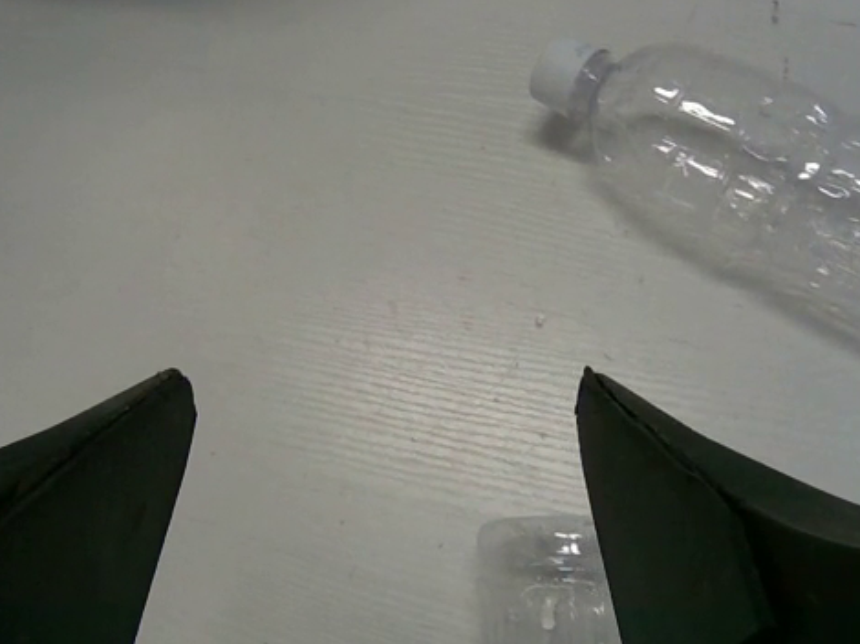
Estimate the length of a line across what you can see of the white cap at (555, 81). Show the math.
Real size ≈ 2.8 cm
Edges: (545, 104), (574, 41)
Size in pixels = √((574 − 545)² + (104 − 41)²) = 69 px
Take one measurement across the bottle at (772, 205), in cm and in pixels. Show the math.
Real size ≈ 7.7 cm
Edges: (738, 279), (821, 100)
Size in pixels = √((821 − 738)² + (279 − 100)²) = 197 px
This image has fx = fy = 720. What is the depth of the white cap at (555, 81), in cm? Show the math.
Depth = focal length × real size ÷ size in pixels = 720 × 2.8 ÷ 69 = 29.2 cm
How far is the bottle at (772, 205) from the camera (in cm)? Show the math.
Depth = focal length × real size ÷ size in pixels = 720 × 7.7 ÷ 197 = 28.1 cm
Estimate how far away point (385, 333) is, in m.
0.317
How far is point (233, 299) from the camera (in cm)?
33.4
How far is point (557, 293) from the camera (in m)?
0.312
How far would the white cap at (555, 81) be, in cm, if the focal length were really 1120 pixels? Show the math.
Depth = focal length × real size ÷ size in pixels = 1120 × 2.8 ÷ 69 = 45.4 cm
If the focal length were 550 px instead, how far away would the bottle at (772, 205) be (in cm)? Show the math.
Depth = focal length × real size ÷ size in pixels = 550 × 7.7 ÷ 197 = 21.5 cm
